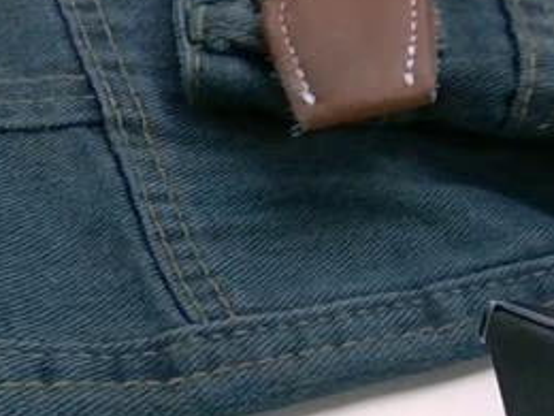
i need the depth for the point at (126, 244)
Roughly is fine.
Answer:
14 centimeters
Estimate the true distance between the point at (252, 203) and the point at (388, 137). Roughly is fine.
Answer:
3 centimeters
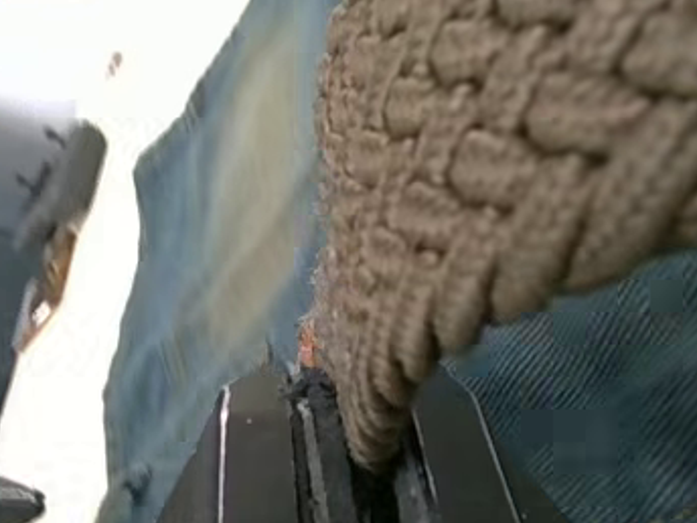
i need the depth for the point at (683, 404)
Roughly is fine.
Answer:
13 centimeters
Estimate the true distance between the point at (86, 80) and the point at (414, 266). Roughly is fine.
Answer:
87 centimeters
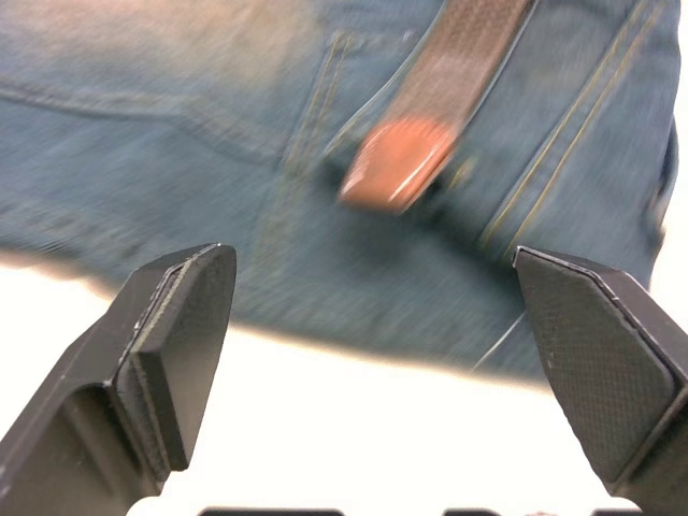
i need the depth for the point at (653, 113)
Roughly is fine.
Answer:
20 centimeters
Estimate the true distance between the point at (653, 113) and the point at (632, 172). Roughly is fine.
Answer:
4 centimeters
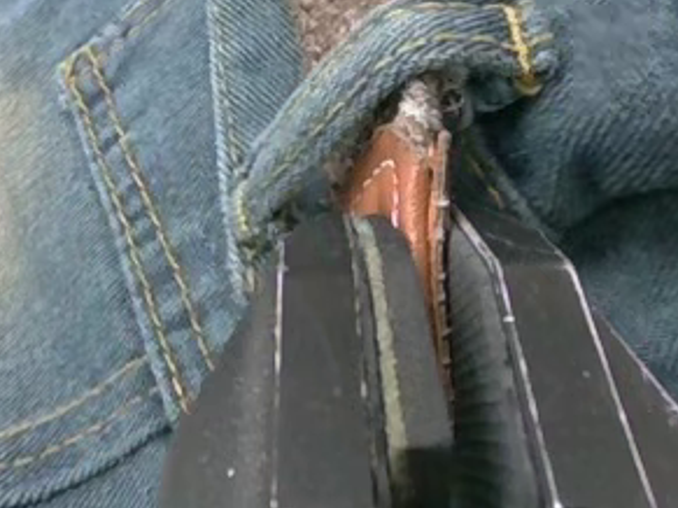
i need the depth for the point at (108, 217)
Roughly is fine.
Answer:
14 centimeters
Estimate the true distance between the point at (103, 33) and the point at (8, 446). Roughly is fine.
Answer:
7 centimeters
